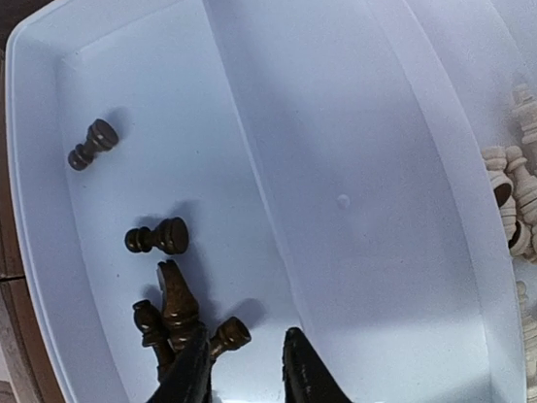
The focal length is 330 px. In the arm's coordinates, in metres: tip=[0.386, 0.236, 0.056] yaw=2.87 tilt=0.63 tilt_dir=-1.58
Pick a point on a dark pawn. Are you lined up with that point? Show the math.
Dark pawn: pixel (102, 138)
Spot straight below the gripper: (264, 313)
Error right in the picture ≈ -0.072 m
Error up in the picture ≈ 0.079 m
Picture right, in the arm's axes = (cos(yaw), sin(yaw)) = (cos(2.87), sin(2.87)) = (-0.963, 0.268)
Picture up, in the arm's axes = (-sin(yaw), cos(yaw)) = (-0.268, -0.963)
Move = error right × picture right + error up × picture up = -0.072 × (-0.963, 0.268) + 0.079 × (-0.268, -0.963) = (0.048, -0.095) m
New position = tip + move = (0.386, 0.236) + (0.048, -0.095) = (0.434, 0.141) m
Length of the move = √(0.048² + (-0.095)²) = 0.106 m
Lined up (within 0.02 m)? 0.106 ≥ 0.02, so no
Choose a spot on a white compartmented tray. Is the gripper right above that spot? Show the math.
White compartmented tray: pixel (279, 80)
Spot straight below the gripper: (264, 313)
Error right in the picture ≈ 0.010 m
Error up in the picture ≈ 0.103 m
Picture right, in the arm's axes = (cos(yaw), sin(yaw)) = (cos(2.87), sin(2.87)) = (-0.963, 0.268)
Picture up, in the arm's axes = (-sin(yaw), cos(yaw)) = (-0.268, -0.963)
Move = error right × picture right + error up × picture up = 0.010 × (-0.963, 0.268) + 0.103 × (-0.268, -0.963) = (-0.037, -0.097) m
New position = tip + move = (0.386, 0.236) + (-0.037, -0.097) = (0.349, 0.139) m
Length of the move = √((-0.037)² + (-0.097)²) = 0.104 m
Lined up (within 0.02 m)? 0.104 ≥ 0.02, so no
